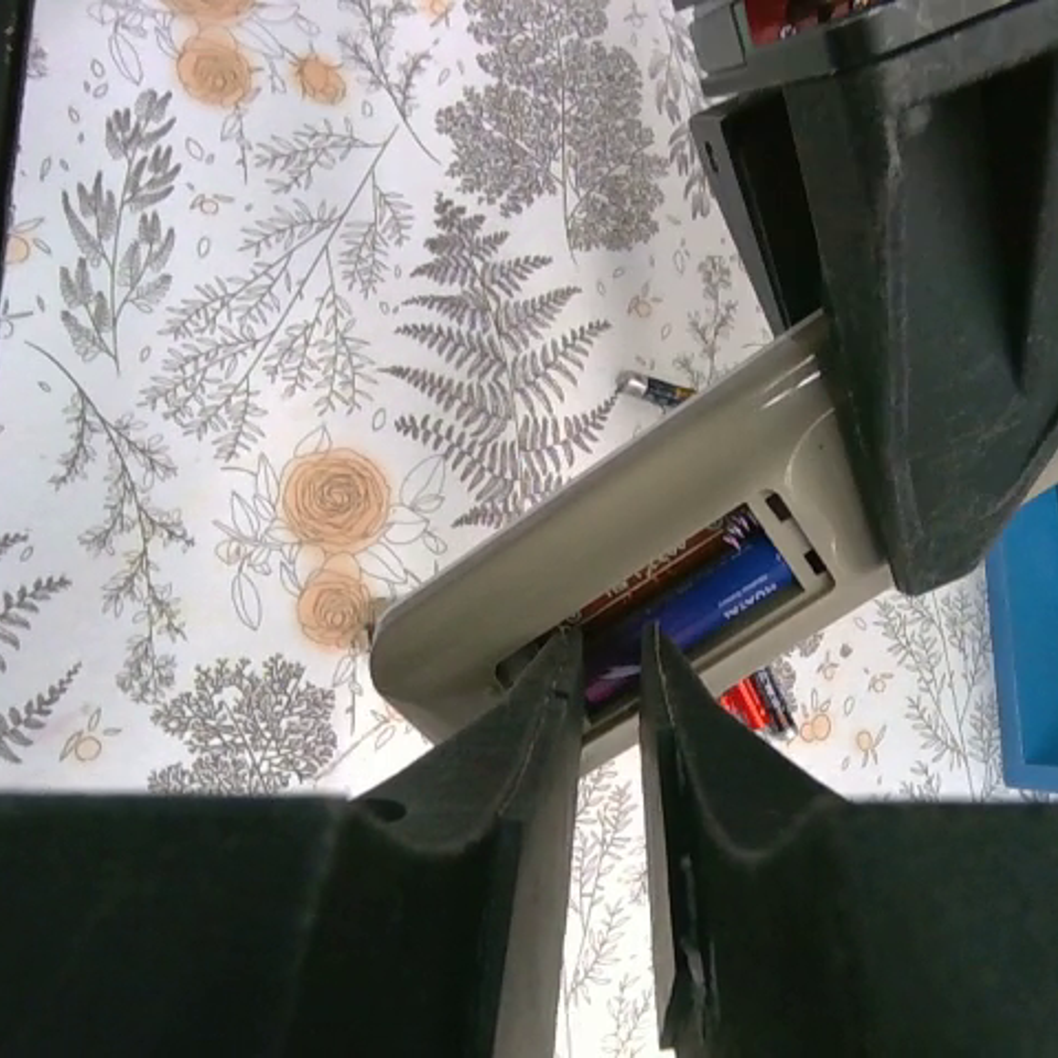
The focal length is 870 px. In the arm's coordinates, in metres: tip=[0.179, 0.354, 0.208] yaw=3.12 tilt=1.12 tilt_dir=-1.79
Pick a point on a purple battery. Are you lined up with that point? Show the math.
Purple battery: at (691, 616)
Spot straight below the gripper: (607, 650)
Offset right in the image ≈ 0.012 m
Offset up in the image ≈ 0.005 m
Image right, in the arm's axes = (cos(yaw), sin(yaw)) = (cos(3.12), sin(3.12)) = (-1.000, 0.022)
Image up, in the arm's axes = (-sin(yaw), cos(yaw)) = (-0.022, -1.000)
Move = offset right × image right + offset up × image up = 0.012 × (-1.000, 0.022) + 0.005 × (-0.022, -1.000) = (-0.012, -0.005) m
Goal = tip + move = (0.179, 0.354) + (-0.012, -0.005) = (0.167, 0.349) m
Distance to move = √((-0.012)² + (-0.005)²) = 0.013 m
Lined up (within 0.02 m)? 0.013 < 0.02, so yes
